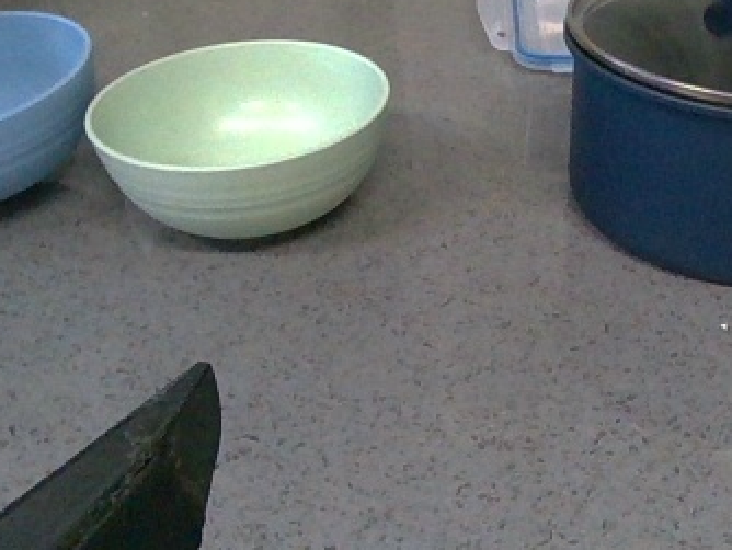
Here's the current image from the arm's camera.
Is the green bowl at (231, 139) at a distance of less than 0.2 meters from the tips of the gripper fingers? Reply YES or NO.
NO
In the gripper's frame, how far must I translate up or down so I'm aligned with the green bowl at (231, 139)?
0.131 meters down
